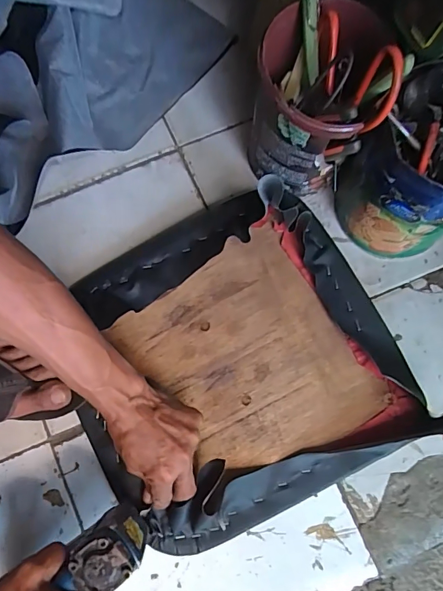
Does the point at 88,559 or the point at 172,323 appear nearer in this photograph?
the point at 88,559

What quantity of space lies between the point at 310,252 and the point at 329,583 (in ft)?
1.263

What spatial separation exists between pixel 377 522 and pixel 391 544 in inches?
1.07

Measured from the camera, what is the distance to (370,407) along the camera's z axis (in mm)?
483

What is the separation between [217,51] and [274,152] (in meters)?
0.231

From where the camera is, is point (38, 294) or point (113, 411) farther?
point (113, 411)

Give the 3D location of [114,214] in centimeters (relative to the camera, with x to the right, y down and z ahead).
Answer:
(-14.7, -10.4, 57.9)

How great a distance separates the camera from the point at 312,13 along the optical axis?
49.2 cm

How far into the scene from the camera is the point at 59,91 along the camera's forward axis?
1.811ft

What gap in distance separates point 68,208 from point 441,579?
2.155 ft

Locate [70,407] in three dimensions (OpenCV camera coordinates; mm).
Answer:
(-180, 135, 472)

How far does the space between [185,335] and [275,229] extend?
17.1cm

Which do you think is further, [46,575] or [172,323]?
[172,323]

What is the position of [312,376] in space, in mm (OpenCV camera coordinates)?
(105, 99, 492)

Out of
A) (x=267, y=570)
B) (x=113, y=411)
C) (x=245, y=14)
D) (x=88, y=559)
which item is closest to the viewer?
(x=88, y=559)

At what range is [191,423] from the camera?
41.3cm

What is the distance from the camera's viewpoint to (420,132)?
477 millimetres

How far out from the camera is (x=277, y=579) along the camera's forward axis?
44.2cm

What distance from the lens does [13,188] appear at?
22.16 inches

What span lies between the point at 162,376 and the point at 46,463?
175 millimetres

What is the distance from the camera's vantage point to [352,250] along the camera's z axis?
0.578 metres

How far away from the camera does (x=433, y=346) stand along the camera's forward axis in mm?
545

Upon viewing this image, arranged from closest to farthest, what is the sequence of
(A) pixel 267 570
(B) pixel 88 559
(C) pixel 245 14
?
1. (B) pixel 88 559
2. (A) pixel 267 570
3. (C) pixel 245 14
